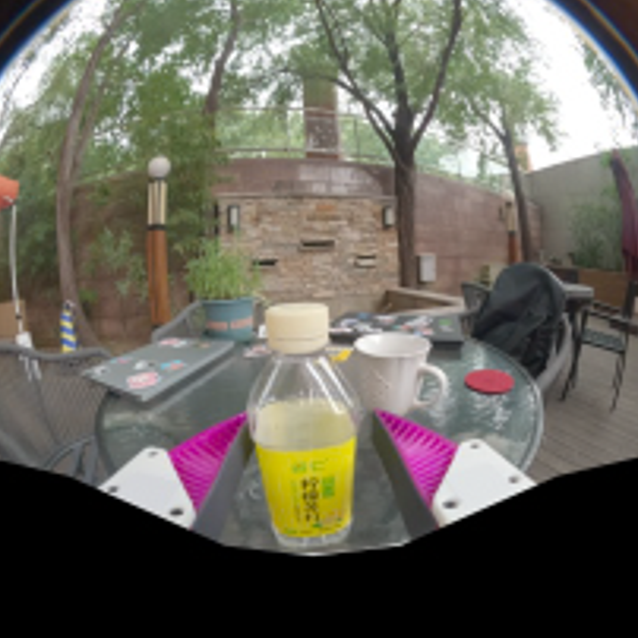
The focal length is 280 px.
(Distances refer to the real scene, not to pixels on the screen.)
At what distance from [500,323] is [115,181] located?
3.50 m

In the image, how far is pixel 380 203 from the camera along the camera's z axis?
362.6cm

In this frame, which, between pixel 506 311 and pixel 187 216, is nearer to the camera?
pixel 506 311

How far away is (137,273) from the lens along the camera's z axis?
2.15 meters

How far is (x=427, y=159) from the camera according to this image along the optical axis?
10.899 ft

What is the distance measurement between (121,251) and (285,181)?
221.6cm

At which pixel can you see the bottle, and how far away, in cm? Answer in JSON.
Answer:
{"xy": [304, 427], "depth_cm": 10.9}

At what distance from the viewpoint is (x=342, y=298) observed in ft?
12.33

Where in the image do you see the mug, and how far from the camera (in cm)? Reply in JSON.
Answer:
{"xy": [393, 374], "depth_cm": 31.2}

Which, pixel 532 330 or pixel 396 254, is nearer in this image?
pixel 532 330

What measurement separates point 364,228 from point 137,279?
2.91 meters

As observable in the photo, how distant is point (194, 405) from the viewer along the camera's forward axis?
0.35m

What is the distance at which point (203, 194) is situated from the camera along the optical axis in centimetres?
256.3

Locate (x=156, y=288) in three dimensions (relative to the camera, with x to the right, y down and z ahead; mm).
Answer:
(-1461, -254, 2164)

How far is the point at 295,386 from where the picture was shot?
11.4 cm

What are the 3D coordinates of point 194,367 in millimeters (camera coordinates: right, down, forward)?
(-217, 87, 443)

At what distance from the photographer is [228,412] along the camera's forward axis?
0.34 meters

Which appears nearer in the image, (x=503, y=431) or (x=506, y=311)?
(x=503, y=431)

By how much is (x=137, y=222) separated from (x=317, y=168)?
2.38 meters
